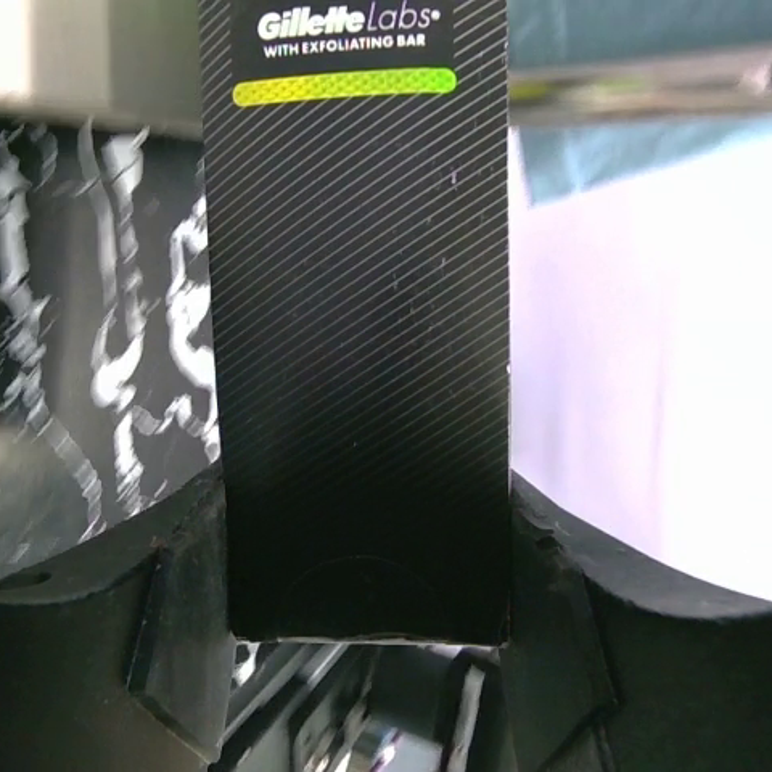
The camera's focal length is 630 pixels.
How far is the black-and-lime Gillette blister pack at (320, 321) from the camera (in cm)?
11.0
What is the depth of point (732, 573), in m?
0.626
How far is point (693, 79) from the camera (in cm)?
21.7
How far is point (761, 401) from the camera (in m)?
0.566
